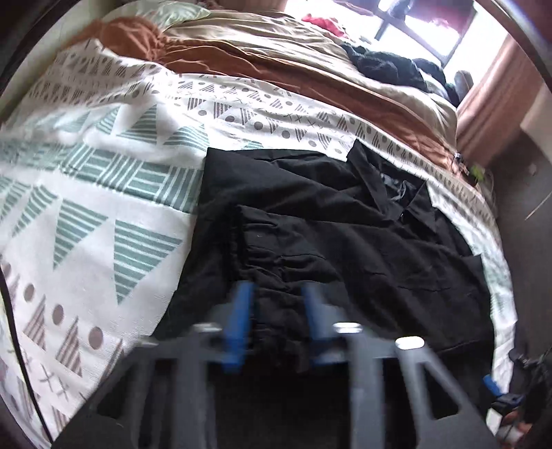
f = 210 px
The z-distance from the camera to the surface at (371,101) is 45 cm.
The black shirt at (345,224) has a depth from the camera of 19 cm.
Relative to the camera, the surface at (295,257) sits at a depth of 15 cm.
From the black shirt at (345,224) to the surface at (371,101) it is 48 cm.
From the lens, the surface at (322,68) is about 43 cm away.
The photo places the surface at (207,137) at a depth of 23 cm.
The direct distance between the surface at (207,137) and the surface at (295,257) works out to 18 cm.
